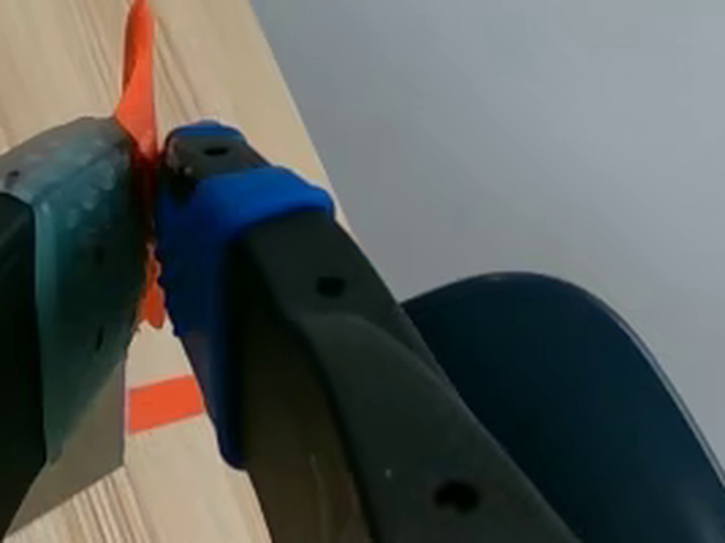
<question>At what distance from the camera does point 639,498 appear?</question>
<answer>~0.607 m</answer>
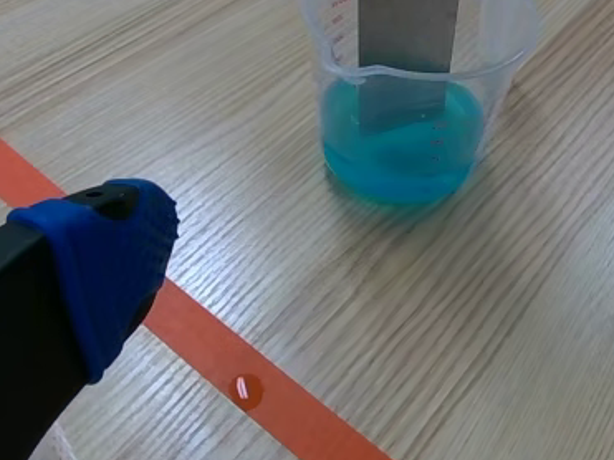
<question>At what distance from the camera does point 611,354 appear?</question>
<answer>~0.250 m</answer>
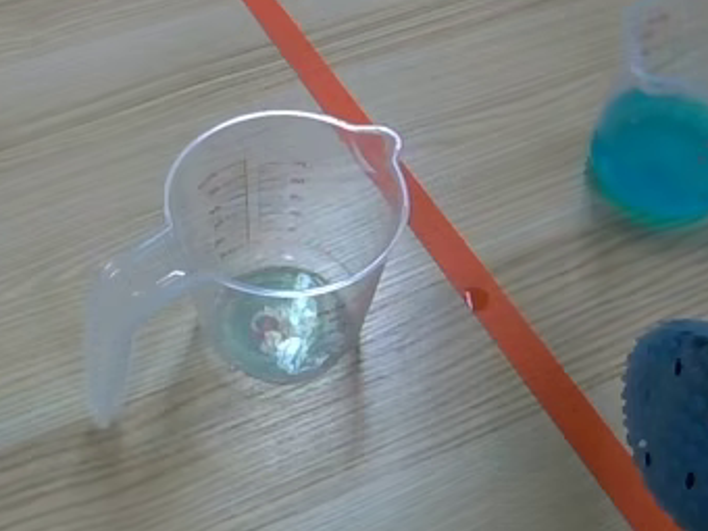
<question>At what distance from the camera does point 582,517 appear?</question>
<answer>~0.342 m</answer>
